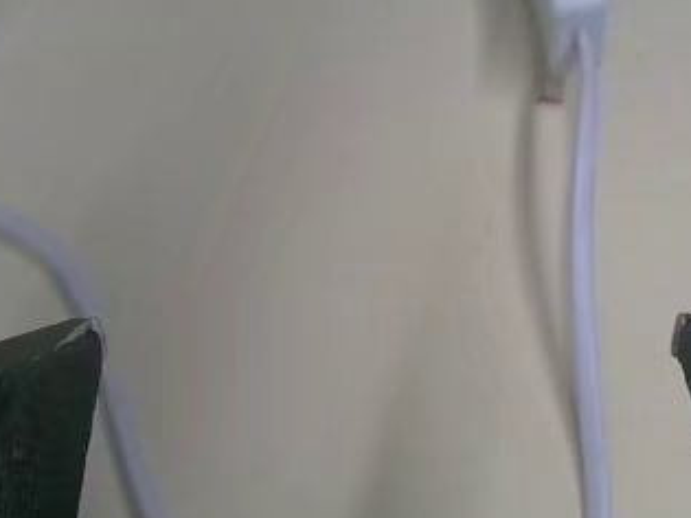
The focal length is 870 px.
**Question:** From the camera's point of view, which is nearer: the spot at pixel column 58, row 356 or the spot at pixel column 295, row 216?
**Answer:** the spot at pixel column 58, row 356

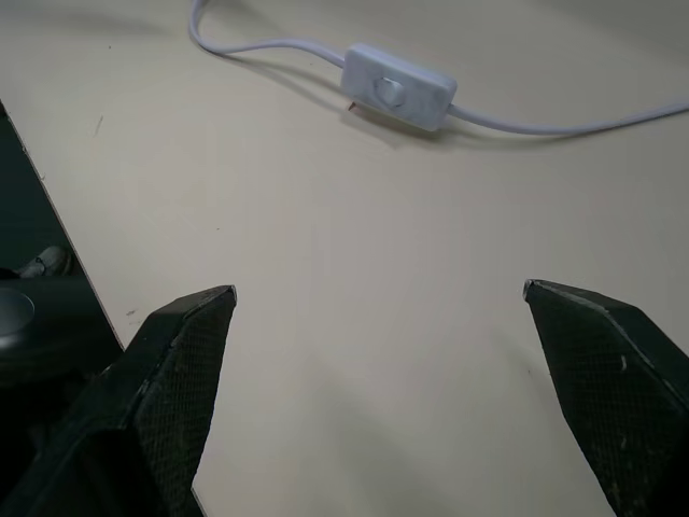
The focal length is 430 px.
**Question:** From the camera's point of view, which is nearer: the spot at pixel column 220, row 237 or the spot at pixel column 570, row 362?
**Answer:** the spot at pixel column 570, row 362

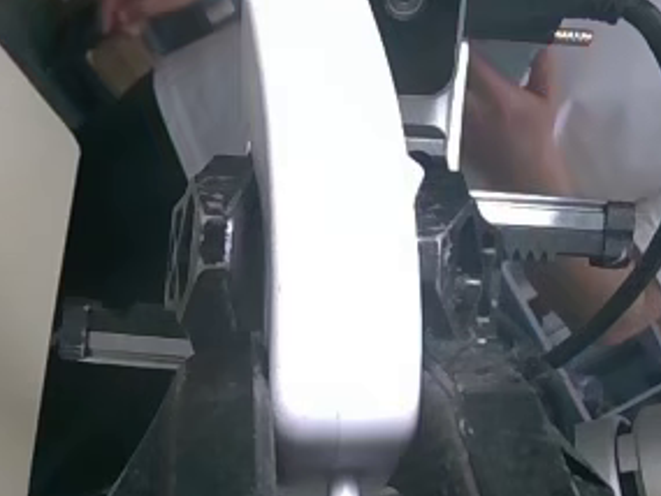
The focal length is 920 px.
**Question:** From the camera's point of view, which is nearer: the spot at pixel column 583, row 221 or the spot at pixel column 351, row 321?
**Answer:** the spot at pixel column 351, row 321

